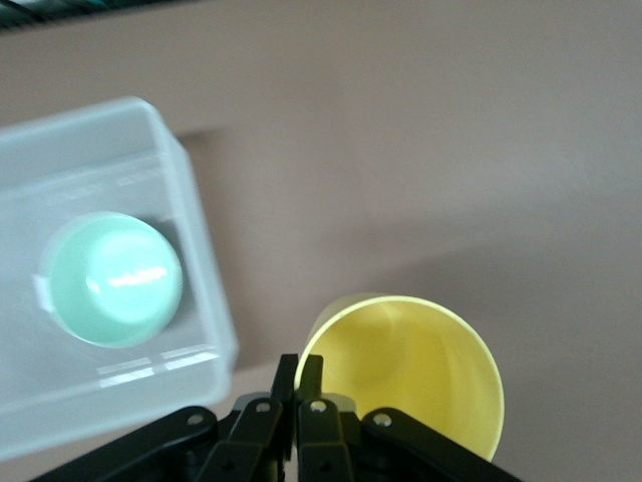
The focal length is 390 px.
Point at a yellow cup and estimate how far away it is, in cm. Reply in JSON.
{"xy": [399, 351], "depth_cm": 21.1}
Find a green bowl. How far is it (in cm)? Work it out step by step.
Position in the image: (112, 273)
Edges: (98, 213), (129, 345)
Size in the image = √((129 - 98)² + (345 - 213)²) = 136 px
Physical size ≈ 12.8 cm
Depth = focal length × physical size / size in the image = 390 × 12.8 / 136 = 36.7 cm
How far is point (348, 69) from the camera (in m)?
0.400
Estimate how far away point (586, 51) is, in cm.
40.9
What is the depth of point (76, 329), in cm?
35.5
